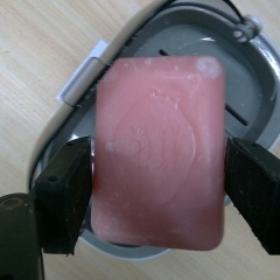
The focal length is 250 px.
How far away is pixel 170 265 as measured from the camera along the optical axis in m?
0.183

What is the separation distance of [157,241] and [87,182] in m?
0.033

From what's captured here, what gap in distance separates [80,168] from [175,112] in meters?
0.038

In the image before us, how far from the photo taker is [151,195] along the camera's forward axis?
91 mm

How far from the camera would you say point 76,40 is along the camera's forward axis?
155mm

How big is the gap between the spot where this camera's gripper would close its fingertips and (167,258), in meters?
0.106

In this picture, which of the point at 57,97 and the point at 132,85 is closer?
the point at 132,85

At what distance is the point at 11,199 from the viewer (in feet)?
0.226

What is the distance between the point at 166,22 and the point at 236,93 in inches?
2.41

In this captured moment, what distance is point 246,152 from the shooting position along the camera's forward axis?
8.7 centimetres

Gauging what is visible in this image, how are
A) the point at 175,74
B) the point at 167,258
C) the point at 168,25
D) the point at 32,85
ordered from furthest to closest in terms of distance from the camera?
the point at 167,258 > the point at 32,85 > the point at 168,25 > the point at 175,74

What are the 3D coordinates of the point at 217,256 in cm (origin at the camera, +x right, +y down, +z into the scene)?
(5.6, 8.3, 18.2)

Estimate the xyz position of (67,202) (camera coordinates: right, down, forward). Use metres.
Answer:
(-0.021, 0.018, 0.071)

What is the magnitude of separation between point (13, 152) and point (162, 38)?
4.74 inches

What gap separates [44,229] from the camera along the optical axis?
0.072 metres

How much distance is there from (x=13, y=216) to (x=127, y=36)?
11.6 centimetres

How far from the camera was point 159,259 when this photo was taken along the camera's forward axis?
7.19 inches

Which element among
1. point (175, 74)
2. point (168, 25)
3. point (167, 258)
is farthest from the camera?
point (167, 258)

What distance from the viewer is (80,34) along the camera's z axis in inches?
6.07

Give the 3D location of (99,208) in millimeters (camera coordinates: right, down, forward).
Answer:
(-15, 25, 94)

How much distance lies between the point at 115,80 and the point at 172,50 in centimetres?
6.6

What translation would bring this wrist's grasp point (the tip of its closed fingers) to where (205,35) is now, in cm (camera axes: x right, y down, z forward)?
(3.0, -6.5, 2.9)

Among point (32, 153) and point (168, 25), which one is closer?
point (168, 25)

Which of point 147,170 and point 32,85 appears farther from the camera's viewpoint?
point 32,85

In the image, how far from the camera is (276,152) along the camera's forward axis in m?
0.168

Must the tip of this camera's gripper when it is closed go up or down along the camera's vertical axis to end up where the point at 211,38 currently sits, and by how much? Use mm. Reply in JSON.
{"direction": "up", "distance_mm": 63}

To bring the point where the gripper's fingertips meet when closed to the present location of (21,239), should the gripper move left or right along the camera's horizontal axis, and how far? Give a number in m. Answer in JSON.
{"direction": "left", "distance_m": 0.033}
